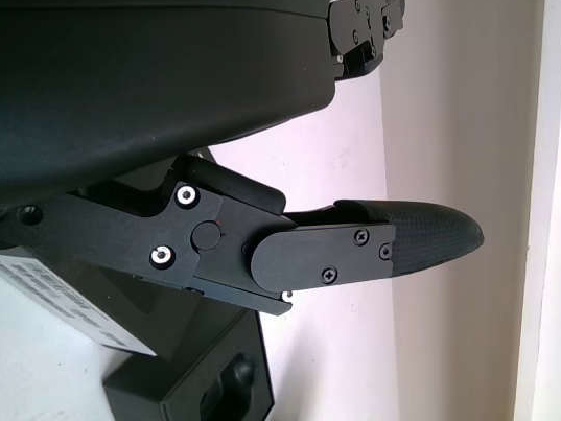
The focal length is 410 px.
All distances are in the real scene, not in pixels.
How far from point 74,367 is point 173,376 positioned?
0.119 ft

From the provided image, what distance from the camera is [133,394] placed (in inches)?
6.26

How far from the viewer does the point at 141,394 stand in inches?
6.22

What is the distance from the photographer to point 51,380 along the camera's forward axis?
151 millimetres

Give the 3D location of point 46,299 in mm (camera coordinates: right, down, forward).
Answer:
(-77, 29, 140)

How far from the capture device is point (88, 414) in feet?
0.537

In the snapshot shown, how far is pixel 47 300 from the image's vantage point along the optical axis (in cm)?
14.1

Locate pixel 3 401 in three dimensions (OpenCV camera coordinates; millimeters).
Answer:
(-89, 61, 138)

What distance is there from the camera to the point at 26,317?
0.142m

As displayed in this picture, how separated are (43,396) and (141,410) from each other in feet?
0.111

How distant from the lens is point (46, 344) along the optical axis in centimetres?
14.8

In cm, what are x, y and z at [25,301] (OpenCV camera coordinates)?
(-8.5, 3.0, 14.2)

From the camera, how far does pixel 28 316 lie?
14.3cm

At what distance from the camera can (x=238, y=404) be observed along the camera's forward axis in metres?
0.196
